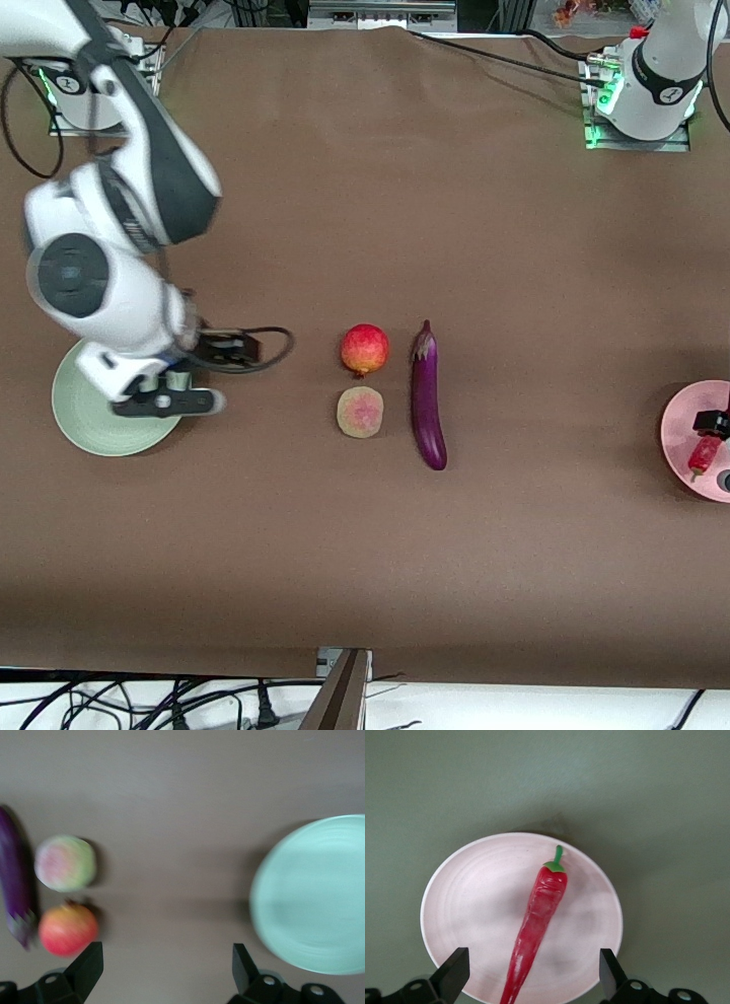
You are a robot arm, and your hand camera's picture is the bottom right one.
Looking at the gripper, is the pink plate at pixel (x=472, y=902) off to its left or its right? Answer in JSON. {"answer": "left"}
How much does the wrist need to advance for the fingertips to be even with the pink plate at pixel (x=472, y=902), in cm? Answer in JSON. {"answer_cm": 6.2}
